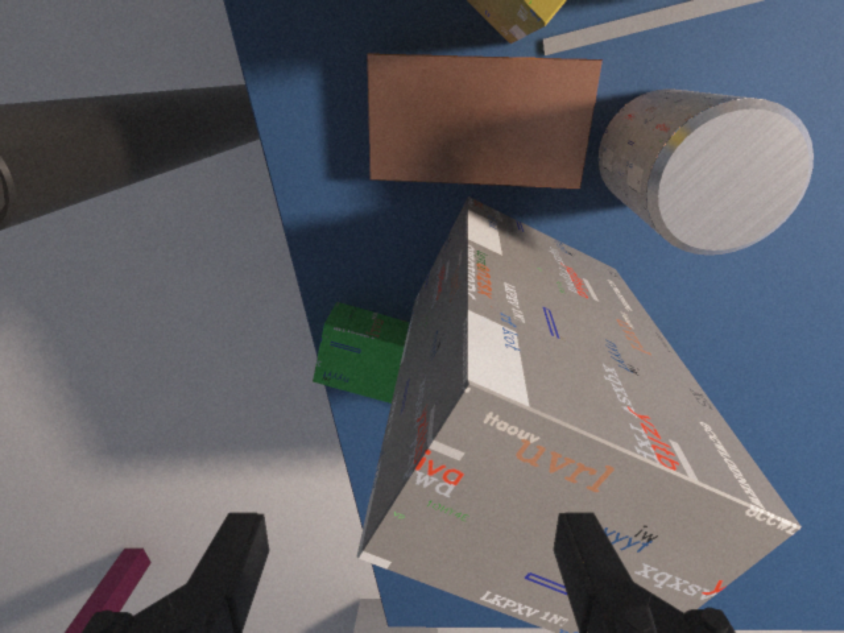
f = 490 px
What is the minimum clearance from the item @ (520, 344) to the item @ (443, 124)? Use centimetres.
1.4 centimetres
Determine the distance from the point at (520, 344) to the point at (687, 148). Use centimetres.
13.1 centimetres
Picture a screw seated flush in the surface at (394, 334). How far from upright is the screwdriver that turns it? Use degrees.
90°
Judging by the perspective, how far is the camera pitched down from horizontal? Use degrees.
62°
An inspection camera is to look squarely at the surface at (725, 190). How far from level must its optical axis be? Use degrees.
90°
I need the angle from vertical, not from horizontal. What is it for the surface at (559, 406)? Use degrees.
0°
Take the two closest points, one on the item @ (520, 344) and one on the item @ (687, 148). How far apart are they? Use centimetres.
4.6 centimetres
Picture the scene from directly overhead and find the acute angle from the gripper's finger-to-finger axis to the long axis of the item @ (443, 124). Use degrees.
1°
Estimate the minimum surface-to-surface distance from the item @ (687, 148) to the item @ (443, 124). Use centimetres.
1.2 centimetres
